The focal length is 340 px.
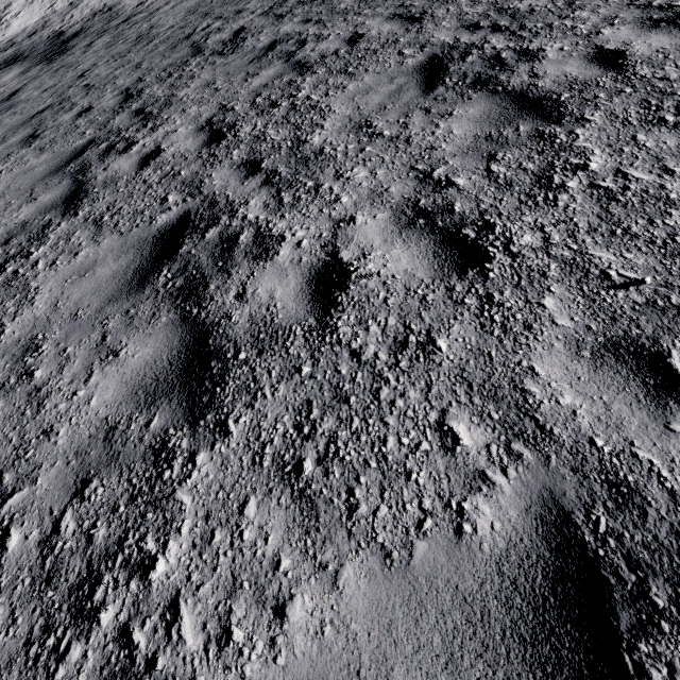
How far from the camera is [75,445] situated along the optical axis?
90.9 inches

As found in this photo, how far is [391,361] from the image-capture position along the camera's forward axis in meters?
2.15

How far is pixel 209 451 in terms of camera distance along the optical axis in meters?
2.07

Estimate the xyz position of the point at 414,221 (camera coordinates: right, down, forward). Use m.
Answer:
(0.63, -1.00, 2.87)

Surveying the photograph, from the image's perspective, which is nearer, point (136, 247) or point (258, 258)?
point (258, 258)

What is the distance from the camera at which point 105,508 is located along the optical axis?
2004mm

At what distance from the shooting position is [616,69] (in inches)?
140

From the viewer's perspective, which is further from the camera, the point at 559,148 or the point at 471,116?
the point at 471,116

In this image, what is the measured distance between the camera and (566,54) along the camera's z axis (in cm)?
396

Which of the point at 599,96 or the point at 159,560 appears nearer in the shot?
the point at 159,560

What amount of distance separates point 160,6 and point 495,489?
19214mm

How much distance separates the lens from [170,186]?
4242 mm

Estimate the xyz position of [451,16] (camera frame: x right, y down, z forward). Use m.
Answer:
(1.81, -5.26, 5.53)

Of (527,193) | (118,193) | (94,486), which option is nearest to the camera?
(94,486)

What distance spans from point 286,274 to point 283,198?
1.16 meters

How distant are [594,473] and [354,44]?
7112mm

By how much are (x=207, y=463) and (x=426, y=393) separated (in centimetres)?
136

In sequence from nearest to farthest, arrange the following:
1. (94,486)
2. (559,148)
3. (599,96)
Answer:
(94,486), (559,148), (599,96)

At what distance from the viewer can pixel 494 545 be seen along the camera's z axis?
151 centimetres

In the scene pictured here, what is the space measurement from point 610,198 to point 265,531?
10.7ft

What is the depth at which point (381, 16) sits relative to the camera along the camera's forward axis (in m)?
6.33

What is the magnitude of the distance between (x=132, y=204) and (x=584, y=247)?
4.75 metres

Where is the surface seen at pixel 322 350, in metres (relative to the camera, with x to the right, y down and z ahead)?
(-0.12, 0.07, 2.32)
